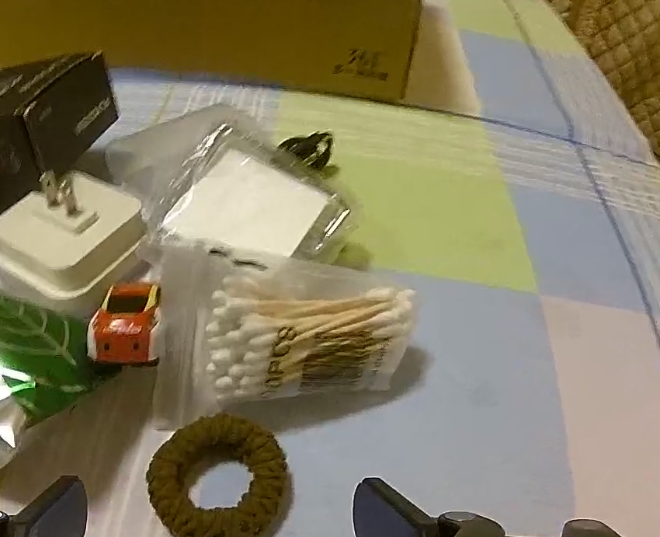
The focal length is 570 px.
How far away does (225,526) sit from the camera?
0.539 ft

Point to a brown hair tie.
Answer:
(218, 483)

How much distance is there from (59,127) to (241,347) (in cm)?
14.7

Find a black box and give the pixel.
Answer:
[4,130]

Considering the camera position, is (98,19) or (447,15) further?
(447,15)

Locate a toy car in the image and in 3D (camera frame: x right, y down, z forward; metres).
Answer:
(127,323), at (-0.062, 0.016, 0.170)

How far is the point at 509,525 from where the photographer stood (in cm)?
19.0

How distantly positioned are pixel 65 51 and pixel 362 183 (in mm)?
236

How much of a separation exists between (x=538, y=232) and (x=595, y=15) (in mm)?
536

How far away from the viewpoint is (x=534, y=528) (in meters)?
0.191

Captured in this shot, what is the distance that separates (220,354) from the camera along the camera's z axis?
17.4 cm

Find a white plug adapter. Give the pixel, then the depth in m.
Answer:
[64,254], 0.189 m

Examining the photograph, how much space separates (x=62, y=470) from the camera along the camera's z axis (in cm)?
17.7

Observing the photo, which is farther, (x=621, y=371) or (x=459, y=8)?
(x=459, y=8)

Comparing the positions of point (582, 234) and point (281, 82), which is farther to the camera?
point (281, 82)

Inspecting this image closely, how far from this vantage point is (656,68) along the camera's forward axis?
0.697 m

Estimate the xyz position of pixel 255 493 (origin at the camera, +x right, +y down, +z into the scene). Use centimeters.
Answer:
(-2.2, 7.1, 17.3)

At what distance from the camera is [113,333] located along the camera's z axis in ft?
0.551

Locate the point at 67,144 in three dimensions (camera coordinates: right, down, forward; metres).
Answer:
(-0.119, -0.061, 0.247)

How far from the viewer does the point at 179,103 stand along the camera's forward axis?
35.9 centimetres

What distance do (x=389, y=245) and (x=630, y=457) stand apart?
0.151 meters

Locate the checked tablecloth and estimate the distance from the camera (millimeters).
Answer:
(569,294), 282 millimeters
